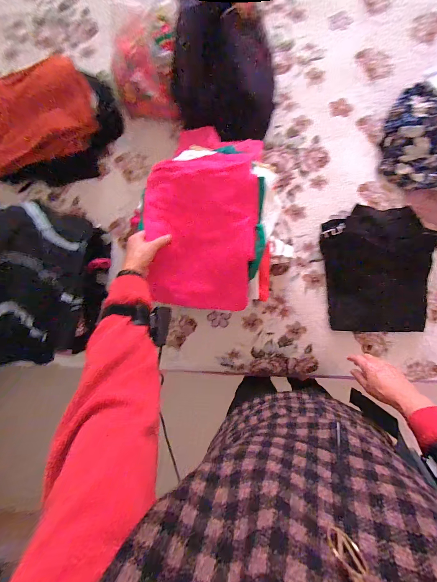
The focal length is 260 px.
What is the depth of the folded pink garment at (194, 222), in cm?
51.7
